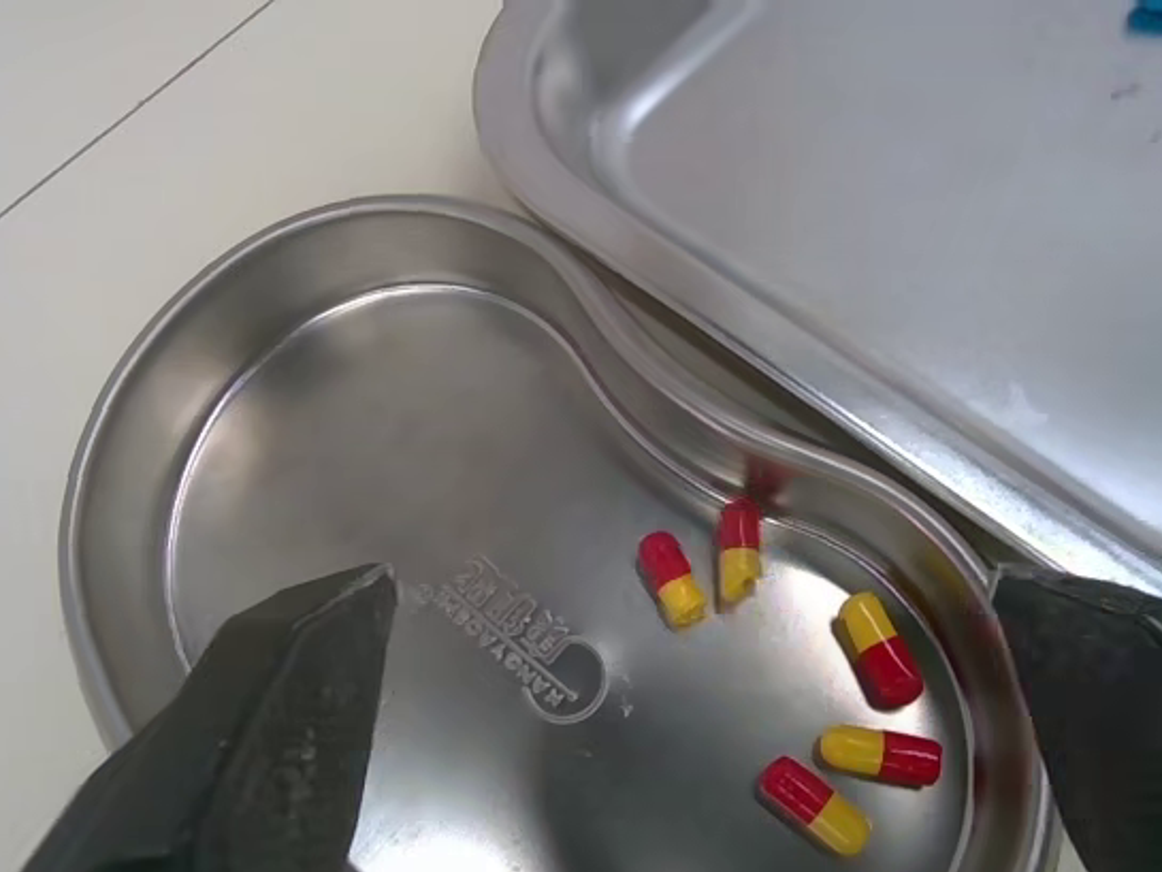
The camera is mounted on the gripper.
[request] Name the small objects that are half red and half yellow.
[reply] Capsules (pills)
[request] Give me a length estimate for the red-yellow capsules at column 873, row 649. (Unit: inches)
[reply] 0.8 inches
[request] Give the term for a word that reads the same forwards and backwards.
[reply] A palindrome
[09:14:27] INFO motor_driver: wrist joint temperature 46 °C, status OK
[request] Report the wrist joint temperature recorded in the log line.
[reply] The wrist joint temperature was recorded as 46 °C.
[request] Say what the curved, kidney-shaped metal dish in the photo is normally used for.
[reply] It is normally used in medical settings to hold small items, instruments or waste.
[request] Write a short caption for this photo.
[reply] Five capsules in a metal kidney dish
